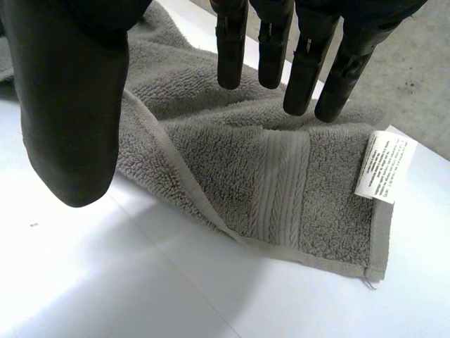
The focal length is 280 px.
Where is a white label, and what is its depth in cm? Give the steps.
Pixel: (389, 151)
Edges: (376, 198), (395, 133)
Span in the image = sqrt((395 - 376)**2 + (198 - 133)**2) = 68 px
Actual span ~ 4.6 cm
Distance from the camera = focal length * actual span / span in the image = 280 * 4.6 / 68 = 18.9 cm
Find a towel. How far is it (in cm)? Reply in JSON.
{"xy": [266, 176], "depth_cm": 20.1}
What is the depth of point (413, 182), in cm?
37.7
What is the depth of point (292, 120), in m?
0.225
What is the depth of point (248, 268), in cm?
16.8
